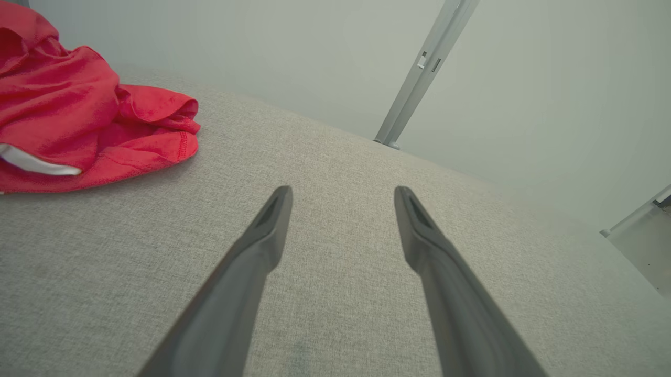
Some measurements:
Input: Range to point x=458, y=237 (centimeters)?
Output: 30.8 centimeters
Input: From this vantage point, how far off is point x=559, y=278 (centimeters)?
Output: 32.3 centimeters
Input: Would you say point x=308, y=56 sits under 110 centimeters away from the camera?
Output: Yes
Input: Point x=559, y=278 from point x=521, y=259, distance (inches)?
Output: 2.4 inches
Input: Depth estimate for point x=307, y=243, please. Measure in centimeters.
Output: 22.8 centimeters
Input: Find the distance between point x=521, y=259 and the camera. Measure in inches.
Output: 12.7 inches
